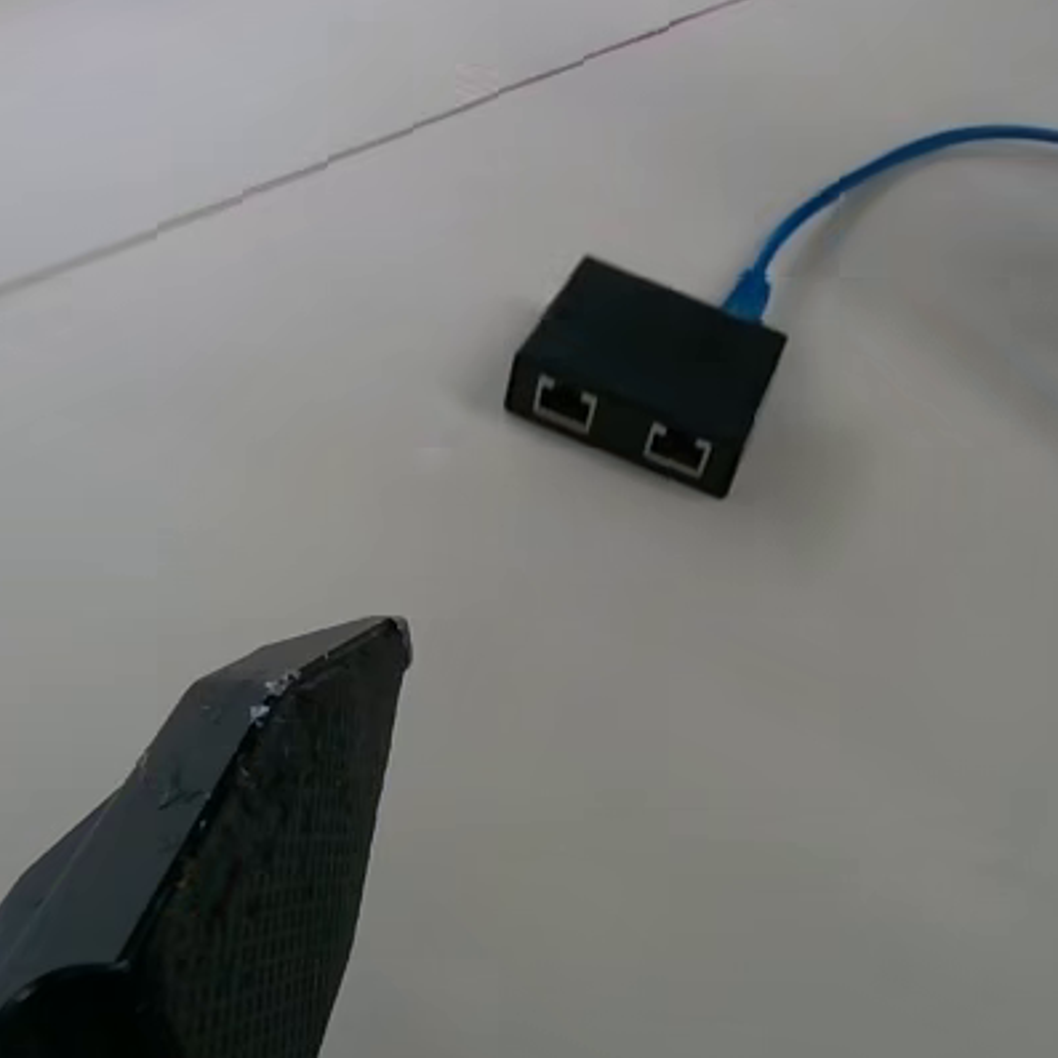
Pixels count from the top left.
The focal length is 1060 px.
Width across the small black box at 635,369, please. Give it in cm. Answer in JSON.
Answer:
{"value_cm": 5.1}
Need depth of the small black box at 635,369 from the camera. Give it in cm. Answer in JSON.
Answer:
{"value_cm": 23.0}
